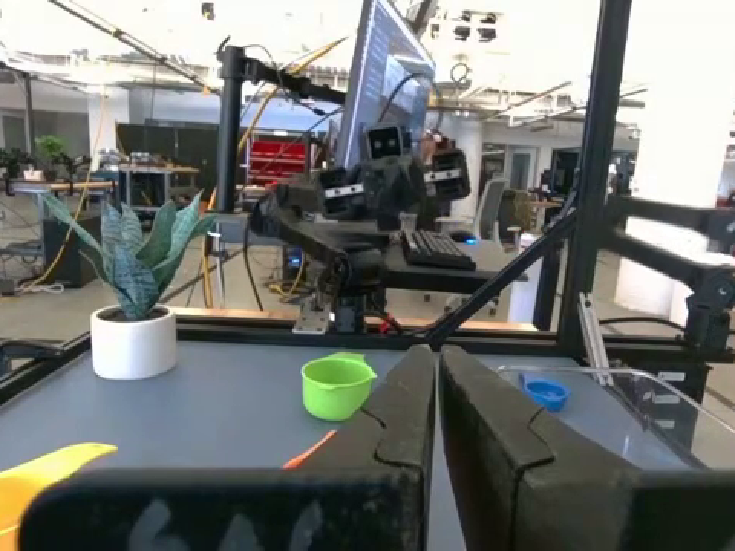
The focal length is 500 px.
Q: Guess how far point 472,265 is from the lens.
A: 116.0 centimeters
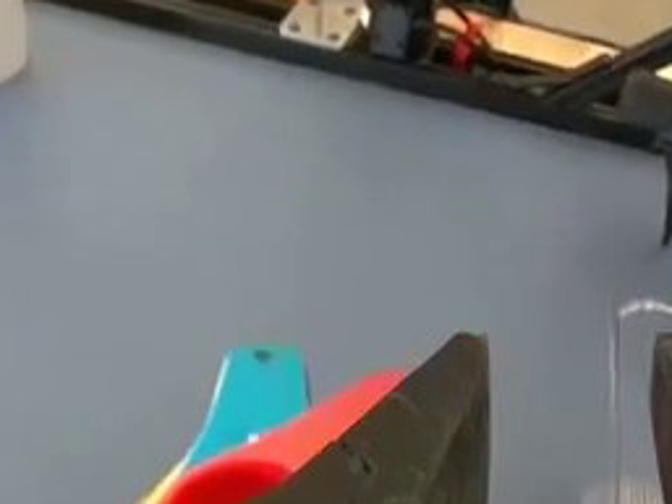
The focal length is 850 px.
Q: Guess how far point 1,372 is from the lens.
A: 40.1 centimeters
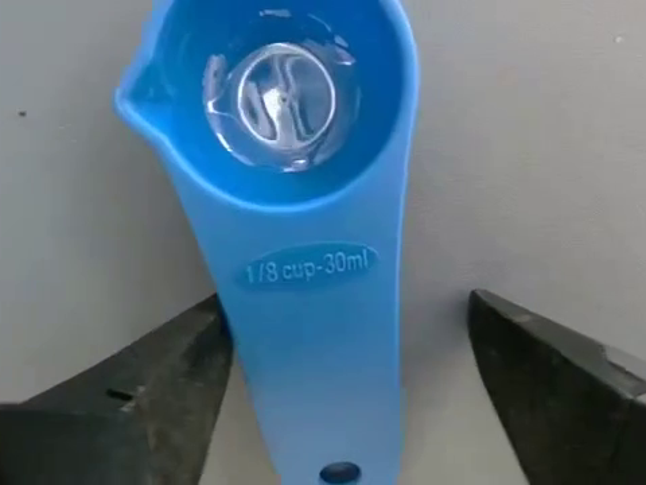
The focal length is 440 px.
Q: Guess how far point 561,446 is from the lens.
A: 7.3 centimeters
